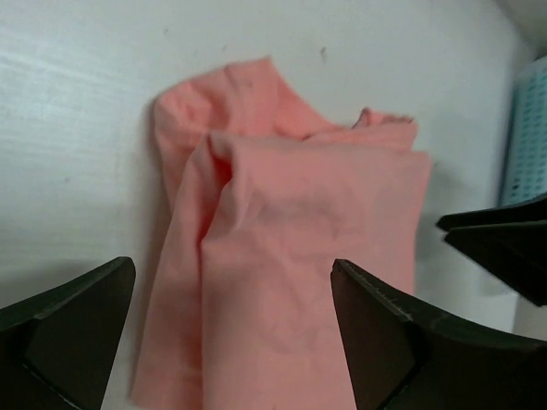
Which way is the pink cloth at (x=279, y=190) from the gripper, left or right? right
At what distance from the camera does the pink cloth appear? Use centimeters. Just the number. 19.8
